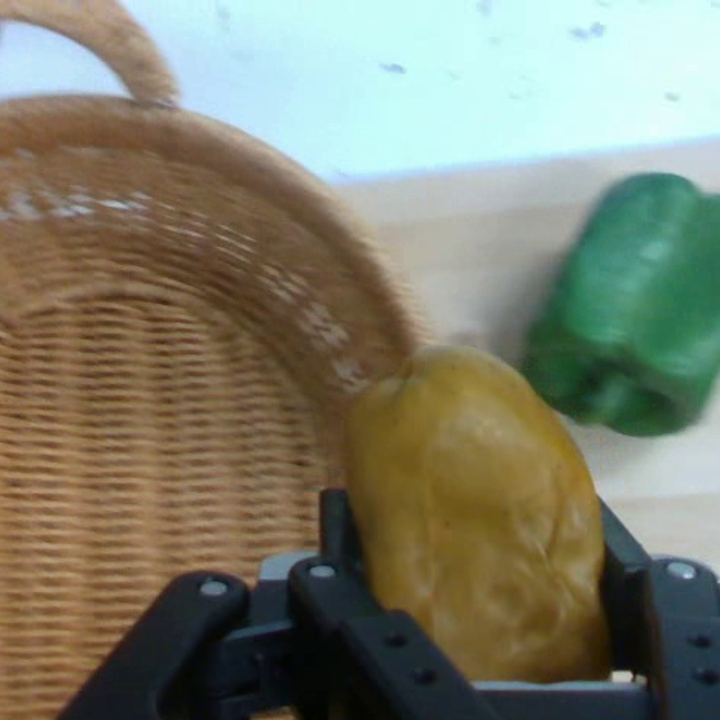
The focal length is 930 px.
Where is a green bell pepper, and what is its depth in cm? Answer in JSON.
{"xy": [651, 301], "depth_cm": 30.4}
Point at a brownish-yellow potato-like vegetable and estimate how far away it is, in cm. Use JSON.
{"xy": [480, 517], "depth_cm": 14.7}
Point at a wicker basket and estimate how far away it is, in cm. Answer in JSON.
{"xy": [57, 463], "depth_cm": 36.4}
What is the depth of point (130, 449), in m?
0.363
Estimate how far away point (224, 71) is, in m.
0.420
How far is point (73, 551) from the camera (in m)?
0.353
